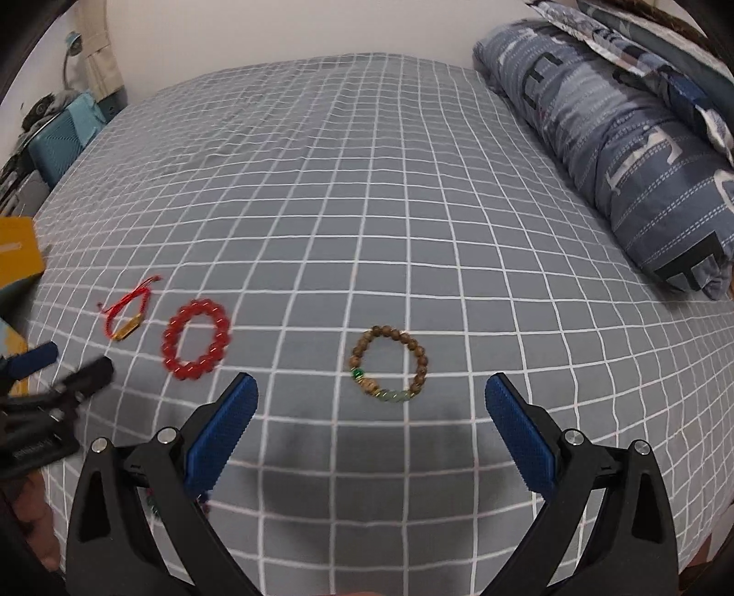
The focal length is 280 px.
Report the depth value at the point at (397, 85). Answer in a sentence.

From the viewpoint of this photo, the point at (397, 85) is 564 mm away.

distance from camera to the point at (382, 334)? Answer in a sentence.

From where the picture was taken, the point at (382, 334) is about 219 mm away.

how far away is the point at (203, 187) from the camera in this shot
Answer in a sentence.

From the lens, the point at (203, 187) is about 344 mm away.

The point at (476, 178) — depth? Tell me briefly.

The scene depth at the point at (476, 178) is 377 mm.

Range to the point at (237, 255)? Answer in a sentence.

Looking through the camera, the point at (237, 255) is about 266 mm away.

